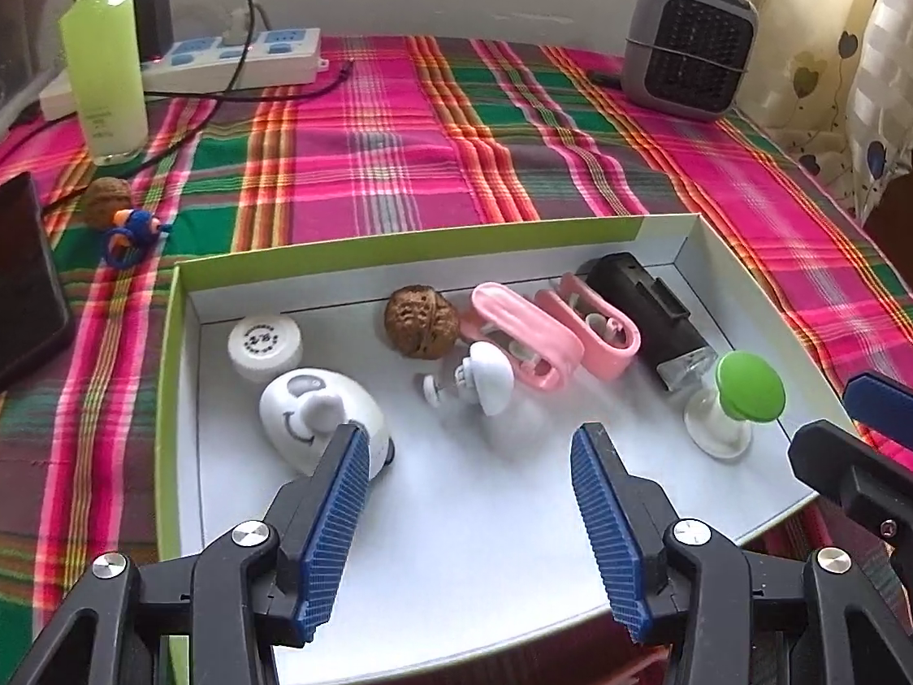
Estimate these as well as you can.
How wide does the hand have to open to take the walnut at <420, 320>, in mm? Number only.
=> 29
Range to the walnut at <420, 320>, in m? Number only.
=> 0.176
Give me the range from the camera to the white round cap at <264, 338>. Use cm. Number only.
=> 16.5
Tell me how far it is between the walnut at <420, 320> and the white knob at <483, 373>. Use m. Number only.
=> 0.030
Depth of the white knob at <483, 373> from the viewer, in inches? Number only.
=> 6.5
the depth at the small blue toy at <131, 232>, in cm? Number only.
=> 19.6
